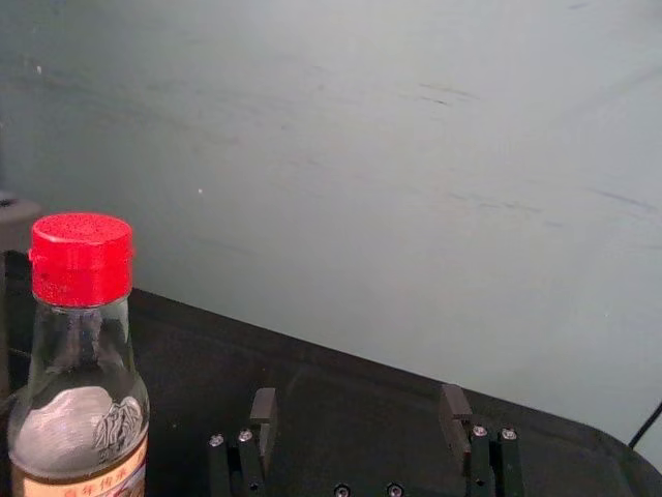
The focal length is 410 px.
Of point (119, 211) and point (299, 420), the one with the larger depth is point (119, 211).
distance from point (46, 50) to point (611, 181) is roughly 93.8 cm
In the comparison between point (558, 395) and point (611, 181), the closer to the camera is point (611, 181).
